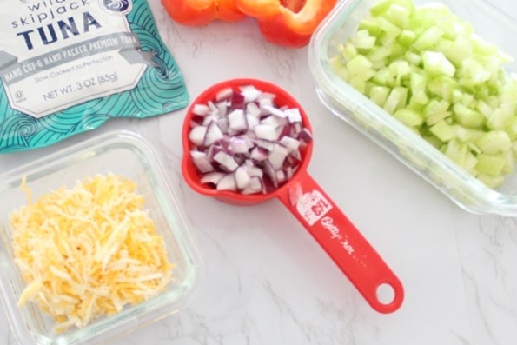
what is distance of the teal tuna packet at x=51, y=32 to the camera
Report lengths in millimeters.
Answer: 672 mm
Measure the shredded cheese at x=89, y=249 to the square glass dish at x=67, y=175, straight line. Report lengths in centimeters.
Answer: 6.8 cm
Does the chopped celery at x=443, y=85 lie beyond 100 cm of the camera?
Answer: Nope
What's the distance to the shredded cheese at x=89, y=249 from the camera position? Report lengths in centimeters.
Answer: 58.4 cm
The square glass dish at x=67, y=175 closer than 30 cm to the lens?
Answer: Nope
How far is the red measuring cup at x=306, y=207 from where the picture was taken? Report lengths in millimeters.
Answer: 611 mm
